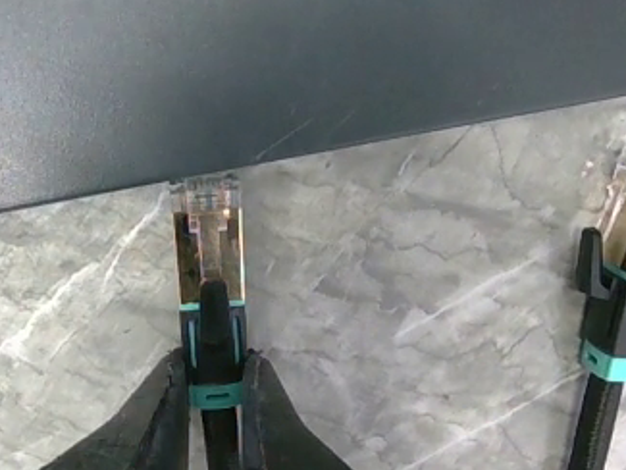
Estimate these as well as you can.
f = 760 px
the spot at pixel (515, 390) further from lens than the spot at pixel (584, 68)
yes
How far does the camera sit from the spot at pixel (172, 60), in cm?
10.9
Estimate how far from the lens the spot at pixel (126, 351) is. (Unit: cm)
14.7
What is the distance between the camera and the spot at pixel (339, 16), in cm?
11.2
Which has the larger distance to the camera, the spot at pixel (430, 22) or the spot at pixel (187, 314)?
spot at pixel (187, 314)
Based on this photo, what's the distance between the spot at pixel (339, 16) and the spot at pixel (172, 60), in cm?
2.5
